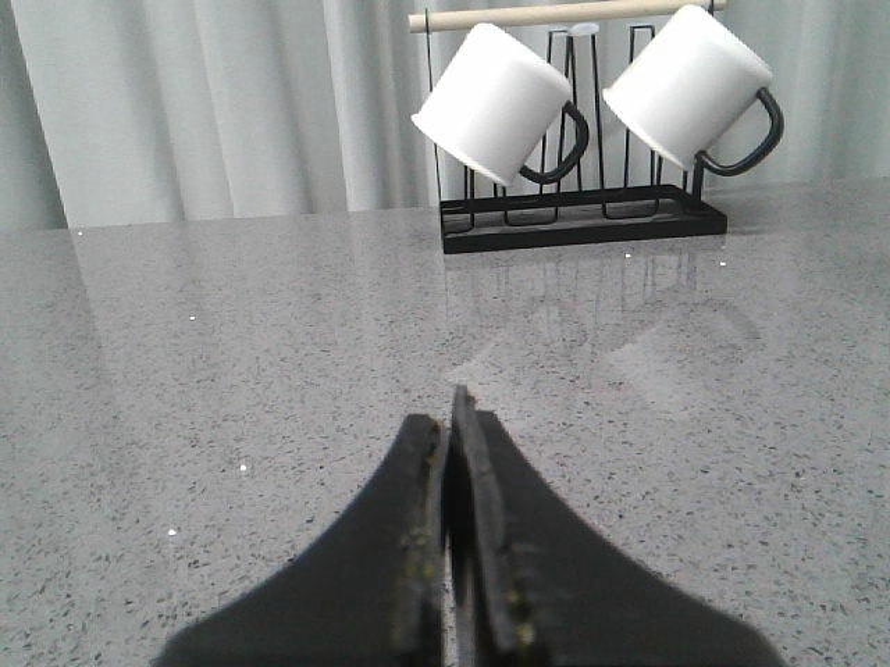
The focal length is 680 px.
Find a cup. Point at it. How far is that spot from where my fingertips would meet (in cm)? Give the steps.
Where the fingertips would meet: pixel (443, 500), depth ≈ 11.6 cm
Cup: pixel (495, 100), depth ≈ 47.7 cm
Ahead = object depth − fingertip depth = 47.7 − 11.6 = 36.1 cm
Right of the fingertips ≈ 3.5 cm
Down from the fingertips ≈ -17.5 cm
Straight-line distance = √(ahead² + right² + down²) = √(36.1² + 3.5² + (-17.5)²) = 40.3 cm
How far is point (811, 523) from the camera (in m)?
0.24
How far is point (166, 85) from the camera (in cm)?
66.8
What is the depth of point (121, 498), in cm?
27.6
